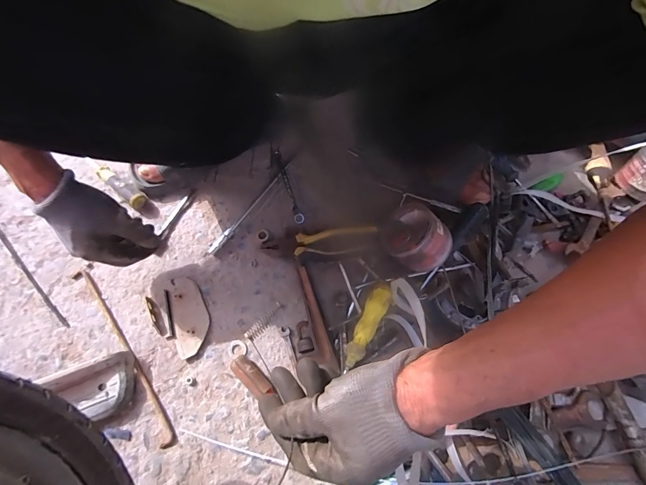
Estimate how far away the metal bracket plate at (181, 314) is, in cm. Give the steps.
Edges: (157, 278), (189, 359)
True size parallel to the image plane ~ 13.3 cm
Size in pixels = sqrt((189 - 157)**2 + (359 - 278)**2) = 87 px
Focal length ~ 330 px
Distance from the camera = focal length * true size / size in pixels = 330 * 13.3 / 87 = 50.4 cm
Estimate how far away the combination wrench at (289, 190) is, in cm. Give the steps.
Edges: (275, 149), (301, 224)
True size parallel to the image plane ~ 13.7 cm
Size in pixels = sqrt((301 - 275)**2 + (224 - 149)**2) = 79 px
Distance from the camera = focal length * true size / size in pixels = 330 * 13.7 / 79 = 57.2 cm
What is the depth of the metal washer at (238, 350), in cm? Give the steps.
Edges: (228, 349), (248, 349)
True size parallel to the image plane ~ 3.1 cm
Size in pixels = 248 - 228 = 20 px
Distance from the camera = focal length * true size / size in pixels = 330 * 3.1 / 20 = 51.1 cm
